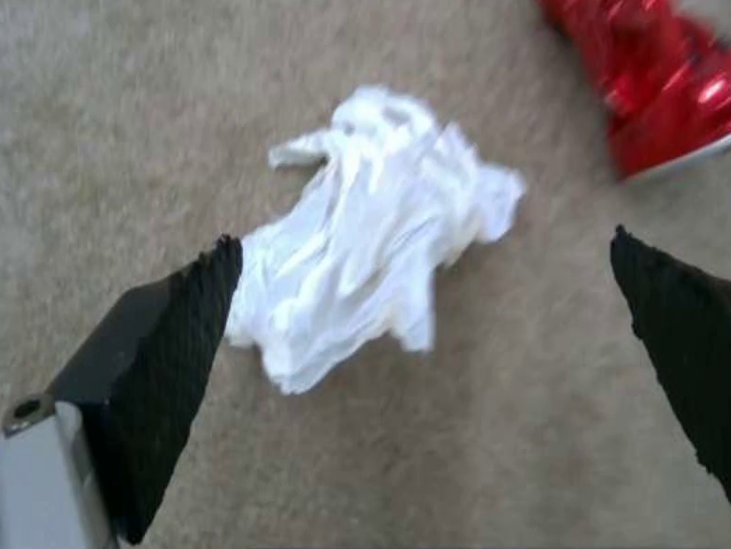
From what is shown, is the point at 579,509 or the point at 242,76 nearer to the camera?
the point at 579,509

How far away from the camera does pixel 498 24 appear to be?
0.787ft

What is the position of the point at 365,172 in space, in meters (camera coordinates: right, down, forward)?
(0.000, -0.029, 0.171)

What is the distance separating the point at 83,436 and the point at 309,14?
0.711ft

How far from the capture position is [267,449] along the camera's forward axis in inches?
6.22

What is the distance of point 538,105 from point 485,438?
0.128 meters

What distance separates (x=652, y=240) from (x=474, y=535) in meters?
0.119

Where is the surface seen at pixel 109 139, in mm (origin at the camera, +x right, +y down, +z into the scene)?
(-119, -47, 217)

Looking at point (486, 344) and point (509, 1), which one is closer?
point (486, 344)

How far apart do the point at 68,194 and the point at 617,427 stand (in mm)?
232

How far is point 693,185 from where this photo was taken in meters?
0.194

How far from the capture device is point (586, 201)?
0.192 metres

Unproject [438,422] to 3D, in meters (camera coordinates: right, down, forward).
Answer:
(0.026, 0.038, 0.159)

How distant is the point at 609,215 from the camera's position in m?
0.189

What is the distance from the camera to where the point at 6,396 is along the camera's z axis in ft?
0.555

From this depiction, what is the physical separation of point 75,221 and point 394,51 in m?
0.158

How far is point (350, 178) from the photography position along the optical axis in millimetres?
174

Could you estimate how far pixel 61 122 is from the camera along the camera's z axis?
0.731 feet

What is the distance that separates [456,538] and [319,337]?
0.212ft

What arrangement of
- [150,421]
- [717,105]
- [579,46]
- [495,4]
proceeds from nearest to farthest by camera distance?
[150,421]
[717,105]
[579,46]
[495,4]

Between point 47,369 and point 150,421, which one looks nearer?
point 150,421

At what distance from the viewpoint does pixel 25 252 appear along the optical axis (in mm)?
194

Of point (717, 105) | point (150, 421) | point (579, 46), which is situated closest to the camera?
point (150, 421)
